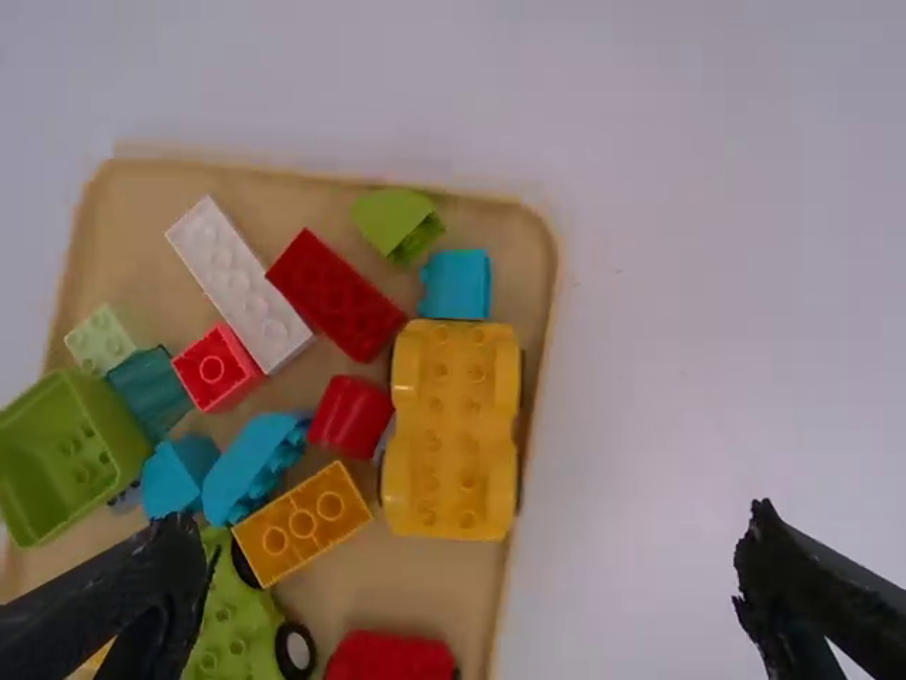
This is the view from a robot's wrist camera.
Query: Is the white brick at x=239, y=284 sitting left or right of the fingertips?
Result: Left!
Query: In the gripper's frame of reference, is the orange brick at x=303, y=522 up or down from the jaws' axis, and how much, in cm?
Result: It's 11.8 cm down in the gripper's frame.
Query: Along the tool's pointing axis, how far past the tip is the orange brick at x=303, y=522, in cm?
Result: Looks like 12.9 cm.
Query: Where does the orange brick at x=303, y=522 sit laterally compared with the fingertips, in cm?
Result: 7.7 cm to the left, more or less.
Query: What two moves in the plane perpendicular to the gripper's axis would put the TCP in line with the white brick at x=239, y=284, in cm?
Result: It's 11.9 cm to the left and 2.6 cm down in the gripper's frame.
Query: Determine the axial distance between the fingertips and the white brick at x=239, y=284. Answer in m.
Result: I'd say 0.203 m.
